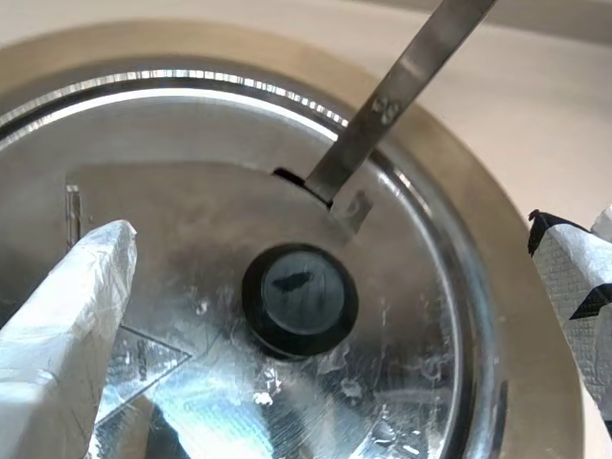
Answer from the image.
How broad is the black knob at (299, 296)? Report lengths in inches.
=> Looks like 1.7 inches.
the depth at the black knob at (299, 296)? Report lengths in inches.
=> Close to 7.5 inches.
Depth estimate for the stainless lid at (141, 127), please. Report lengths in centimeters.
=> Looks like 22.3 centimeters.
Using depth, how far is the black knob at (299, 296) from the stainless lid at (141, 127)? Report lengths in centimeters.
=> ~10.2 centimeters
